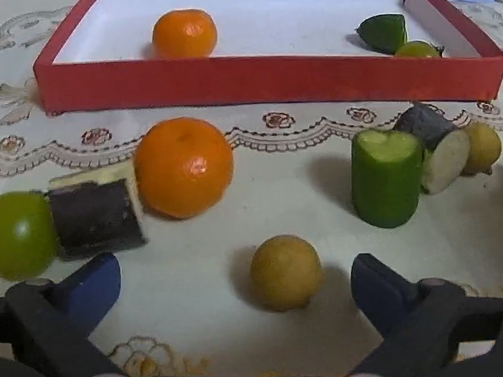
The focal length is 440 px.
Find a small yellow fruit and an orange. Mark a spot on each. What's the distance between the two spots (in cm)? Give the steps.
Small yellow fruit: at (285, 273), depth ≈ 14.0 cm
Orange: at (185, 33), depth ≈ 27.8 cm
Difference in the image plane ≈ 12.8 cm
Depth difference = 27.8 - 14.0 = 13.8 cm
Total distance = sqrt(difference in the image plane^2 + depth difference^2) = sqrt(12.8^2 + 13.8^2) = 18.8 cm
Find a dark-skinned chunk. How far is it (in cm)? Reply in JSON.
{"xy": [97, 218], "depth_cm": 15.2}
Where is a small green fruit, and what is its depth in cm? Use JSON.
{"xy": [416, 50], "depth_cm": 26.1}
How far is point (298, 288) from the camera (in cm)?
14.0
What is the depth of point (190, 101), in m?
0.26
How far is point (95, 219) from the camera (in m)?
0.15
